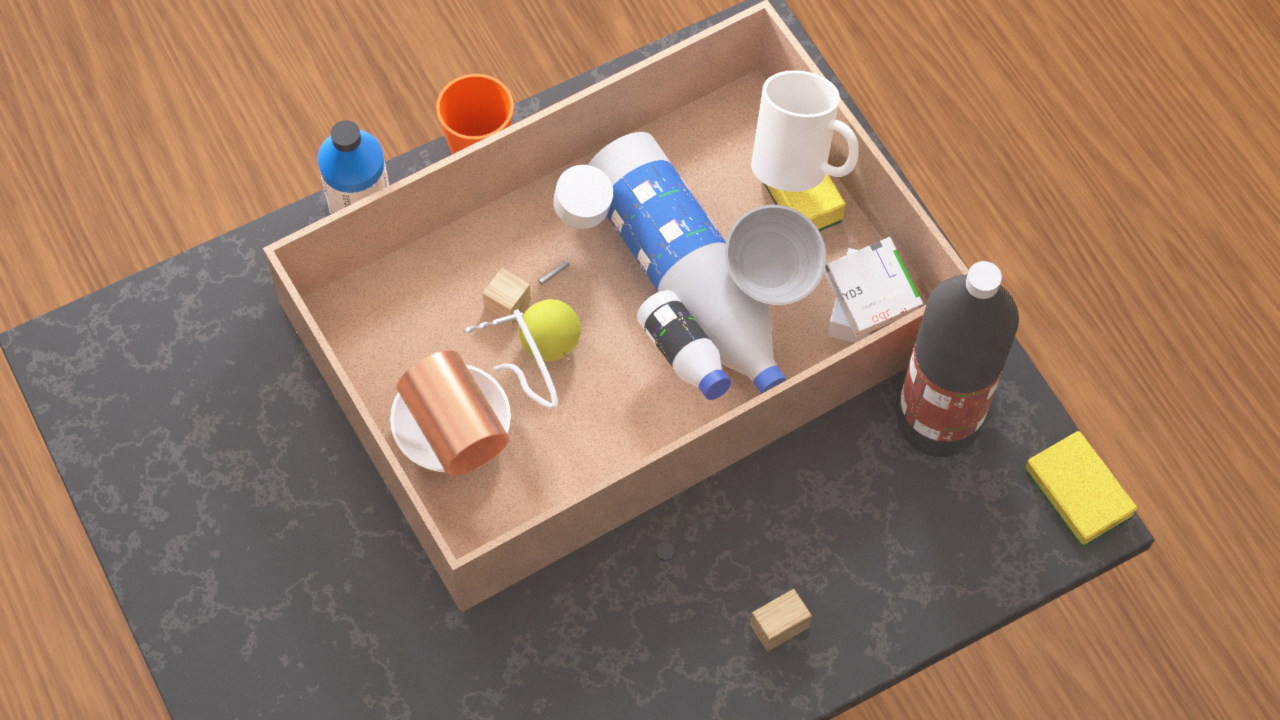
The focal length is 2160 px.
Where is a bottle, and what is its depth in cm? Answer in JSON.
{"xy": [351, 165], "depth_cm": 221.2}
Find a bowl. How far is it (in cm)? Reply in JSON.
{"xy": [775, 254], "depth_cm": 222.2}
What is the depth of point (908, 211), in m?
2.221
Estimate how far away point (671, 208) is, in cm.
223.5
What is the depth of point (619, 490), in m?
2.094
